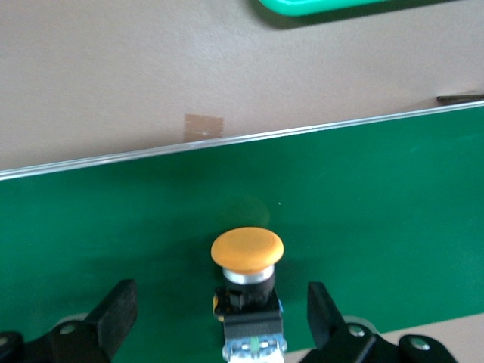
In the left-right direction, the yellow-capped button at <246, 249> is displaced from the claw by 12 mm right.
